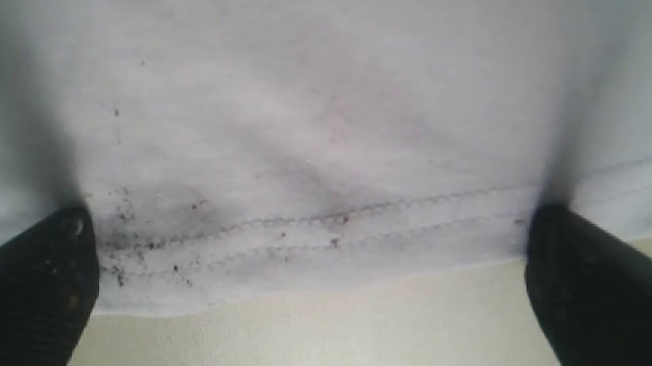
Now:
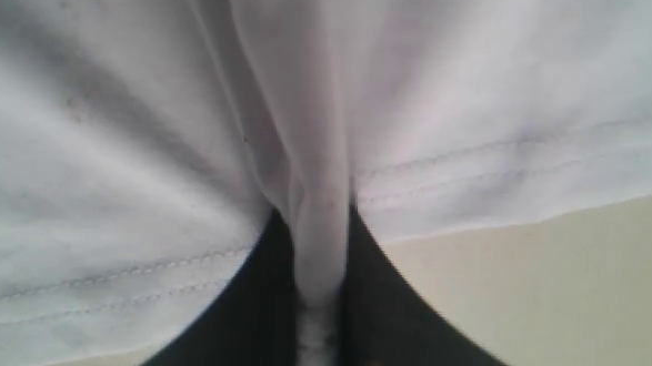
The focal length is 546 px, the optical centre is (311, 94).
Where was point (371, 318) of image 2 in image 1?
on the gripper
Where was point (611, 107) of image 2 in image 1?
out of view
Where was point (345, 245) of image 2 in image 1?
on the gripper
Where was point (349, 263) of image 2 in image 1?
on the gripper
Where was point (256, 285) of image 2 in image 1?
on the gripper
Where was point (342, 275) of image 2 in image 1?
on the gripper
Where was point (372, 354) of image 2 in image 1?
on the gripper
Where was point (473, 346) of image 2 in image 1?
on the gripper
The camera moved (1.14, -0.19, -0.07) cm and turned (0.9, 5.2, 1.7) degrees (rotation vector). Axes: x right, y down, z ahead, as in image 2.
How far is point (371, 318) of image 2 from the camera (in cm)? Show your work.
Match in image 1: it moves with the camera, so can't triangulate
Depth by eye ≈ 7.5 cm
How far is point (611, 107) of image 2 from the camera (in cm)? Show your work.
Match in image 1: out of view, so can't triangulate
Depth by eye ≈ 12.6 cm
